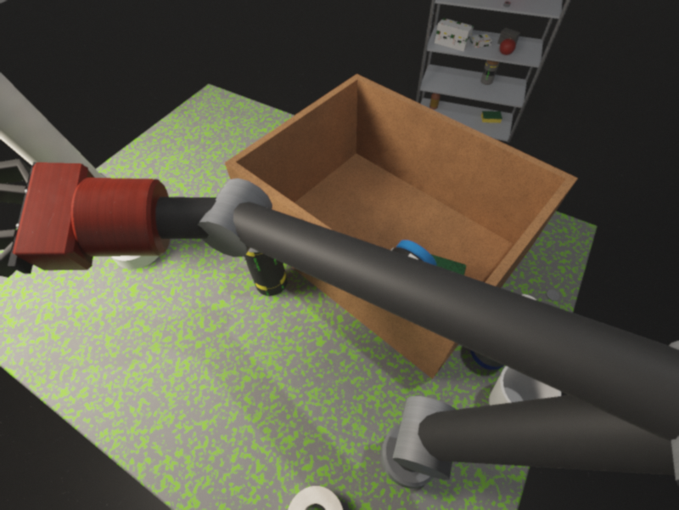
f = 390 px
The surface at 213,426 or the surface at 370,128, farther from camera?
a. the surface at 213,426 b. the surface at 370,128
Answer: b
So is the surface at 295,305 further from the camera than 1 meter, would you say?
a. No b. Yes
Answer: a
camera distance: the surface at 224,155 less than the surface at 513,235?
a. No b. Yes
Answer: a
